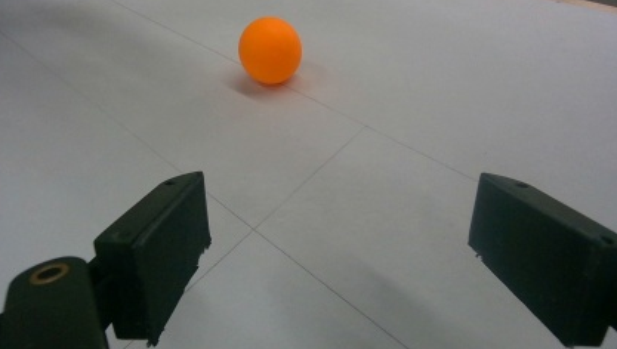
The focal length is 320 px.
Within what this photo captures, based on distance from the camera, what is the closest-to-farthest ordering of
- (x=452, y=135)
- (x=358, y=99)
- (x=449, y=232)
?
(x=449, y=232) < (x=452, y=135) < (x=358, y=99)

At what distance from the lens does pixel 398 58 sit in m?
0.244

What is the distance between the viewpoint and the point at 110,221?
0.142 meters

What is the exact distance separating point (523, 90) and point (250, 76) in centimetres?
18.9

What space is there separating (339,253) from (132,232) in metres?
0.090

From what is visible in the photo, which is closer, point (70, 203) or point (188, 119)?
point (70, 203)

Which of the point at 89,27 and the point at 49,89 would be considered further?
the point at 89,27

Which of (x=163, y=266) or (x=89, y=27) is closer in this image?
(x=163, y=266)

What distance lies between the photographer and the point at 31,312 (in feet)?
0.165

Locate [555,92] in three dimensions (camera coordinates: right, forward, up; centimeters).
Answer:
(17.1, 22.0, 5.7)

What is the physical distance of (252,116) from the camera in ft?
0.639

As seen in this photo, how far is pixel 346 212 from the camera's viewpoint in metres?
0.150

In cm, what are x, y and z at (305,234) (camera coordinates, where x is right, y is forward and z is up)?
(-0.1, 14.2, -2.6)

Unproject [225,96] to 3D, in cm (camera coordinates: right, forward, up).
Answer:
(-5.3, 20.7, 5.0)

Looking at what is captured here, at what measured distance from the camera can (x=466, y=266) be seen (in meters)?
0.133

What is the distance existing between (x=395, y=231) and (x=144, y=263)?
4.25 inches

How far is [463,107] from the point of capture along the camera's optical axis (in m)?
0.206

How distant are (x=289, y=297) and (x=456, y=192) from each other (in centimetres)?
9.6

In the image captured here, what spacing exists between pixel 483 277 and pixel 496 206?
0.071m

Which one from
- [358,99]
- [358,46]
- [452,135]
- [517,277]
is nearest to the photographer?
[517,277]

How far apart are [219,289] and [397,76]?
18.2 cm

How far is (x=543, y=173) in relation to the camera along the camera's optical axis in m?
0.170

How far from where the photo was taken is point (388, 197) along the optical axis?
156 millimetres
